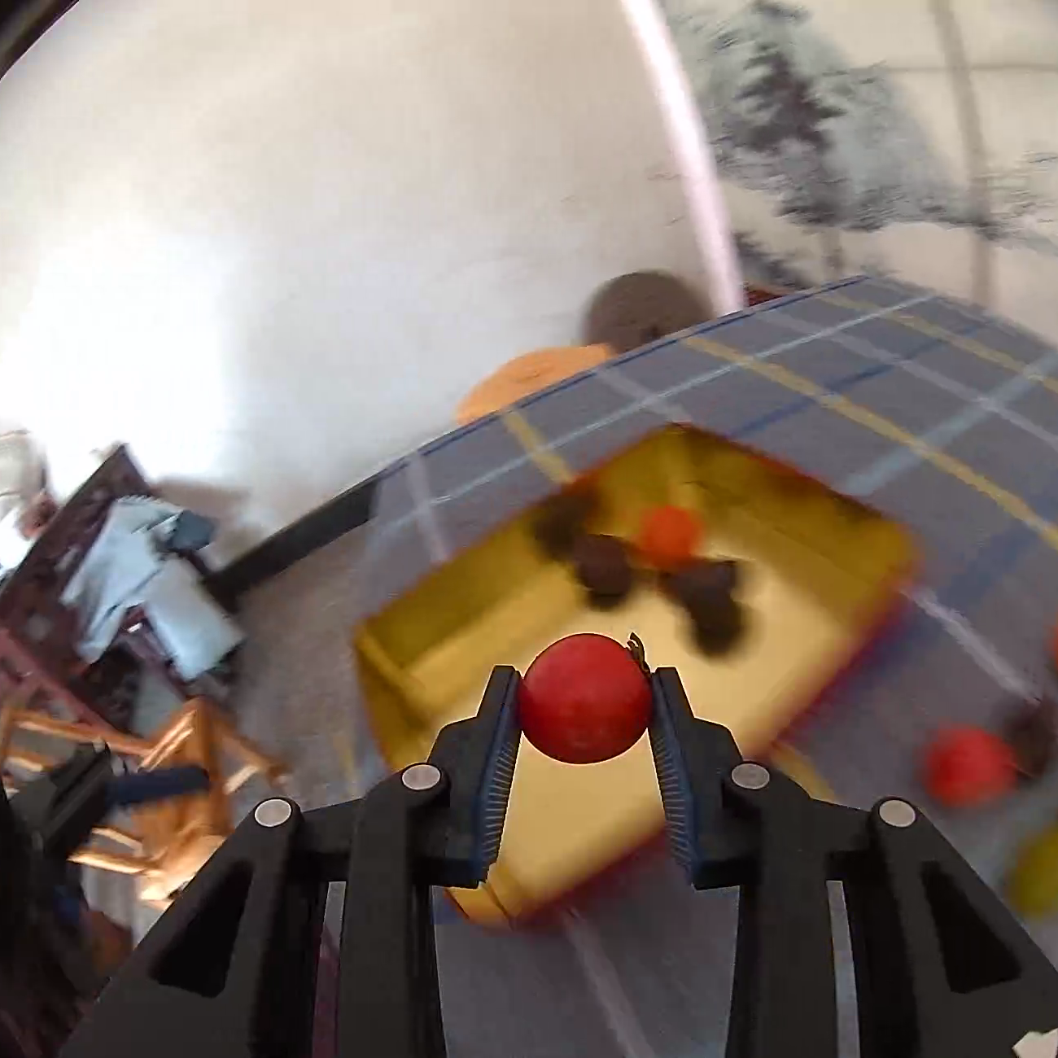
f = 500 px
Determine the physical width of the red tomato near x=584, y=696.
I'd say 3cm.
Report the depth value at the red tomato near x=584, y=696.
Depth: 10cm.
